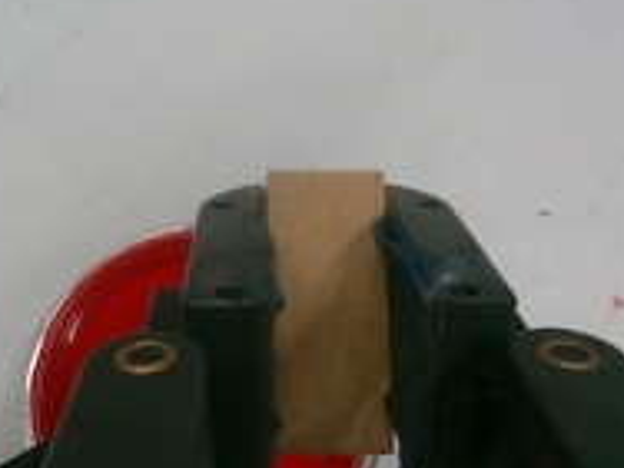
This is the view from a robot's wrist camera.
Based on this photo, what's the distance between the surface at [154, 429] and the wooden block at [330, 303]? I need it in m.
around 0.042 meters

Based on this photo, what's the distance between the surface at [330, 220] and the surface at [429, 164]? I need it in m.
around 0.099 meters

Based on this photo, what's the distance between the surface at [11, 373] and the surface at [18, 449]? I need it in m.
around 0.019 meters

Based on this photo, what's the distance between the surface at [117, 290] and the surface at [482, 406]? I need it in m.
around 0.102 meters

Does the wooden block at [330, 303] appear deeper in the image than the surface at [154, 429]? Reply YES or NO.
YES

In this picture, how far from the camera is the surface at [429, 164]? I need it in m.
around 0.198 meters

